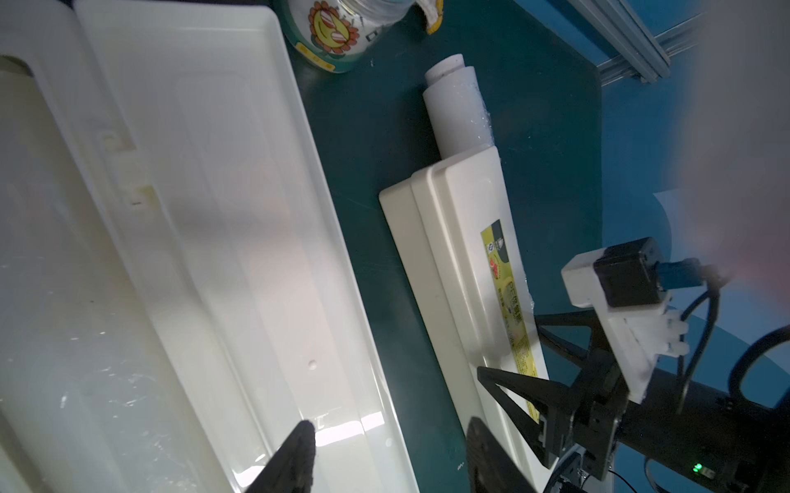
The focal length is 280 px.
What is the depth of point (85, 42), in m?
0.13
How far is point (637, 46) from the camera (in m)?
0.45
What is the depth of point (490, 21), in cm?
36.0
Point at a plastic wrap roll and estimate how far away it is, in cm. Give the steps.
Location: (459, 117)
Endpoints: (428, 113), (481, 97)
Size in pixels = sqrt((481 - 428)^2 + (113 - 97)^2) = 55 px
True size ≈ 5.0 cm
Depth = focal length * true size / size in pixels = 280 * 5.0 / 55 = 25.5 cm
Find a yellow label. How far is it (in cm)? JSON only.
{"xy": [305, 52], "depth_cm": 21.6}
